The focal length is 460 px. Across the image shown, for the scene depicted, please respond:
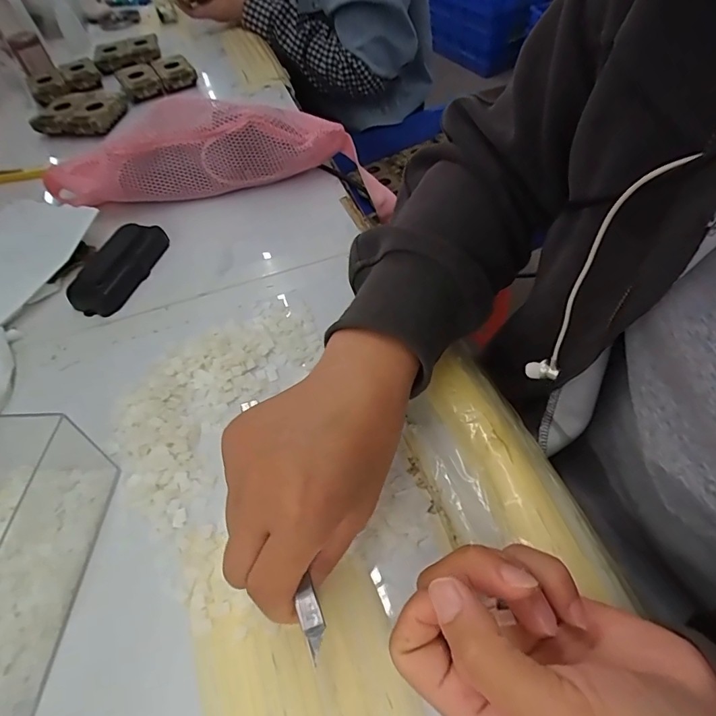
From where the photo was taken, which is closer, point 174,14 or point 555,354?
point 555,354

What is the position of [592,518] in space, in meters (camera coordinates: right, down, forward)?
(0.179, 0.122, 0.350)

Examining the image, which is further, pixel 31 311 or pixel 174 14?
pixel 174 14

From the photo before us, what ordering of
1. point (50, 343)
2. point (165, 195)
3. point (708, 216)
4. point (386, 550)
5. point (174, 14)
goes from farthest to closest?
point (174, 14)
point (165, 195)
point (50, 343)
point (386, 550)
point (708, 216)

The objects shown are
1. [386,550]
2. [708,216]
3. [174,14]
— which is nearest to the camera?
[708,216]

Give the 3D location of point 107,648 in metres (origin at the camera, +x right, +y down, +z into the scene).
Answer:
(-0.138, 0.161, 0.253)

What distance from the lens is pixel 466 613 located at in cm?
17.8

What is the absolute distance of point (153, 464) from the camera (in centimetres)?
31.1

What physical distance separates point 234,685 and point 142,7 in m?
1.096

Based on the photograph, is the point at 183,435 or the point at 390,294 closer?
the point at 390,294

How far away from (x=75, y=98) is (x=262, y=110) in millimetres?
355

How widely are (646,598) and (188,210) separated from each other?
535mm

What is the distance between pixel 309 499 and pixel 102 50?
825mm

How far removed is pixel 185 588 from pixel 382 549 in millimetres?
118

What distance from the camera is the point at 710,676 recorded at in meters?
0.175

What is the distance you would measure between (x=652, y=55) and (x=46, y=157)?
730 millimetres

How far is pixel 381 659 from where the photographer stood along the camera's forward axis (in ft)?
0.794

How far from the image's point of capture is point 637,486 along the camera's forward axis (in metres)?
0.318

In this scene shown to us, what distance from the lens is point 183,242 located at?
459 mm

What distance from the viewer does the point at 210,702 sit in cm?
23.7

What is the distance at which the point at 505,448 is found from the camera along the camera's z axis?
0.952 ft

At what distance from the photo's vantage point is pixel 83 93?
63.3 centimetres

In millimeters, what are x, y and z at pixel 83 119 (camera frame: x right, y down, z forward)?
(-348, -302, 580)
